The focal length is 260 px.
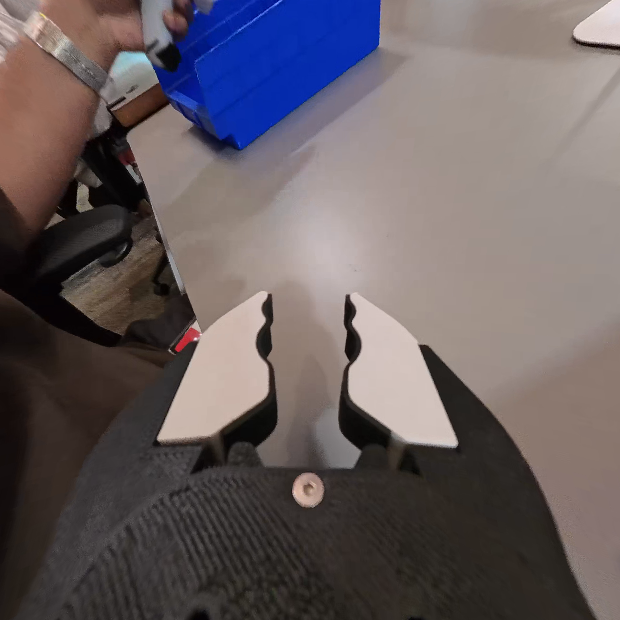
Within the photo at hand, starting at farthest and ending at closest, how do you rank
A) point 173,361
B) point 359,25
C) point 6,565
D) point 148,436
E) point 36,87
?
point 359,25 → point 36,87 → point 6,565 → point 173,361 → point 148,436

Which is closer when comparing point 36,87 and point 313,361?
point 313,361

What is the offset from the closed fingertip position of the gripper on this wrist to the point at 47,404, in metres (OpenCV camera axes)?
(-0.181, 0.072, 0.034)

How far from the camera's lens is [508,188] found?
20.9 centimetres

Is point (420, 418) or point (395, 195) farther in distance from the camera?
point (395, 195)

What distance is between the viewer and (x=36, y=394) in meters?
0.178

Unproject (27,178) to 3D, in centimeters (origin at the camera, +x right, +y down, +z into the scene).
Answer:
(-30.5, -14.3, 28.2)

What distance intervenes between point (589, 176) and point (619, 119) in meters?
0.069

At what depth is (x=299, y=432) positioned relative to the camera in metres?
0.170

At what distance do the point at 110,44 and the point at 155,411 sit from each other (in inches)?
16.33

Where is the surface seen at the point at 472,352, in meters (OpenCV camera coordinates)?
(0.101, 0.027, 0.162)

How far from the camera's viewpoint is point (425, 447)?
6.2 cm

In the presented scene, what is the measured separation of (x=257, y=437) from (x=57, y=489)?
17.5cm

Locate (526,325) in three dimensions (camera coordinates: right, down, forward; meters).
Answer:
(0.133, 0.010, 0.160)

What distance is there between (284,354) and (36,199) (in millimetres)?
341

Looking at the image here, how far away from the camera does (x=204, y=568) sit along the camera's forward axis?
0.041 metres

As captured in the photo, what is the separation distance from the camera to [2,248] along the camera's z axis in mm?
263

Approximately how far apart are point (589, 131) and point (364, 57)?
12.67 inches

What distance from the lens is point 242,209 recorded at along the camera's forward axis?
11.91 inches

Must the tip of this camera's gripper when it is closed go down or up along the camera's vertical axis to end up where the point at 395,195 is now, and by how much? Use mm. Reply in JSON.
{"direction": "up", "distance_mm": 100}

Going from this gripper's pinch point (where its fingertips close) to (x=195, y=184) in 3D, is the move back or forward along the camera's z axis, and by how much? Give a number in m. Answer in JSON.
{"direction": "forward", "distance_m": 0.214}

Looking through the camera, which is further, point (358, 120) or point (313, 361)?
point (358, 120)

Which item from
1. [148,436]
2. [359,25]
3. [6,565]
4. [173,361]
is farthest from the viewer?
[359,25]

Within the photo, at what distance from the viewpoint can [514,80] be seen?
267mm

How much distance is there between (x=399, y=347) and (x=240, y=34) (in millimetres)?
373

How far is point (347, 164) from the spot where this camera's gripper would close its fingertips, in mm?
208

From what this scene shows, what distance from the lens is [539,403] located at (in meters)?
0.141
